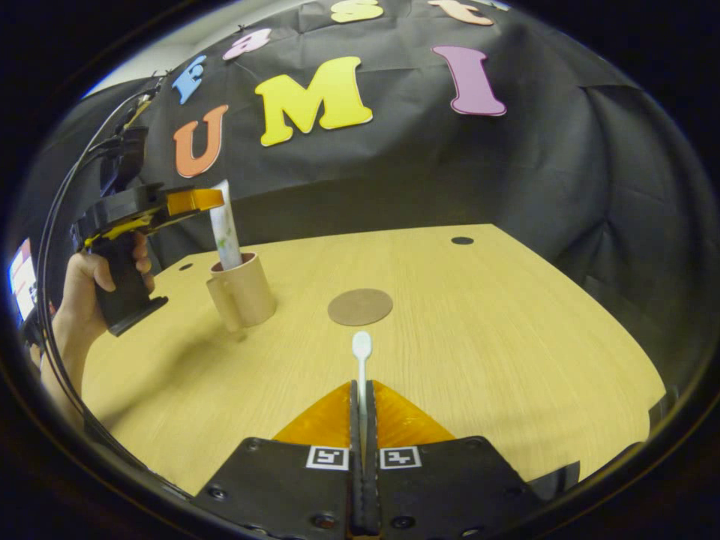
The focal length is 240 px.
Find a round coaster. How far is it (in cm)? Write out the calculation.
Location: (360, 307)
Opposite edges: (327, 312), (393, 302)
Size in pixels = √((393 - 327)² + (312 - 302)²) = 67 px
Real size ≈ 8.4 cm
Depth = focal length · real size / size in pixels = 240 · 8.4 / 67 = 30.1 cm
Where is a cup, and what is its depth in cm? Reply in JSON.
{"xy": [242, 289], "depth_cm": 25.8}
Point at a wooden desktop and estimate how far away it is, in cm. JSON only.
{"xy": [408, 352], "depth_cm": 21.6}
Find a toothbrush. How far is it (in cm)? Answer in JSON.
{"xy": [361, 354], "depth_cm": 13.9}
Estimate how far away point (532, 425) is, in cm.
10.8
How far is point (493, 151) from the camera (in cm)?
46.4
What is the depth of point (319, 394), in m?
0.18
